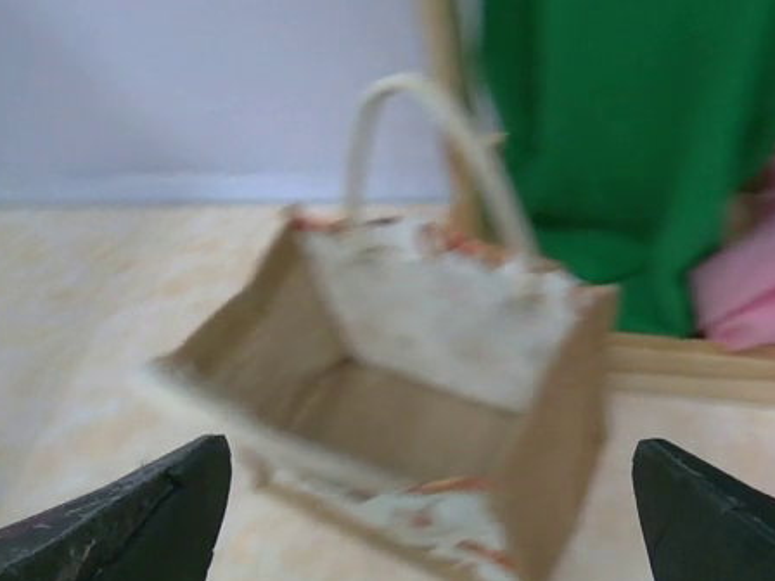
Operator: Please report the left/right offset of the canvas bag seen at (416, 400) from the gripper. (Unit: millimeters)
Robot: Left by 20 millimeters.
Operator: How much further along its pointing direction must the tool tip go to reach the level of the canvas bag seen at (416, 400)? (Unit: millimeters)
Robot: 221 millimeters.
